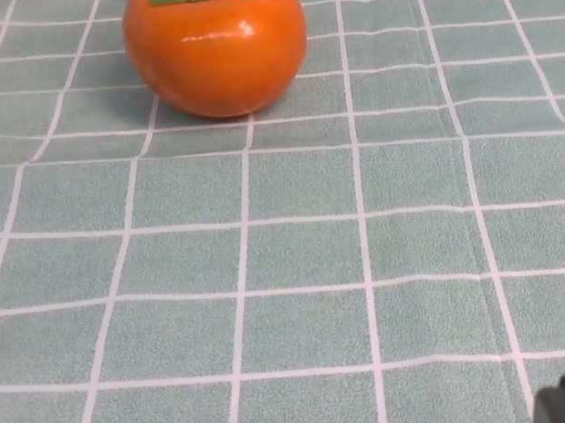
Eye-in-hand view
**Question:** How far does the surface at [307, 276] sit from the surface at [485, 167]? Roughly is fine. Say it as you would aloud.
**Answer:** four inches

**Question:** Which of these two is further from the camera: the surface at [187, 359], the surface at [485, 167]?
**Answer:** the surface at [485, 167]

**Question:** Please report the distance between the lens and the surface at [243, 199]. Roughly is fine. Say it as you would aloud.
**Answer:** fourteen inches

**Question:** How far is the surface at [307, 276] from me, looking through this camera? Roughly is fine. Say it as you would aloud.
**Answer:** twelve inches

**Question:** Camera distance of the surface at [333, 279]? Roughly is fine. Say it as you would aloud.
**Answer:** twelve inches

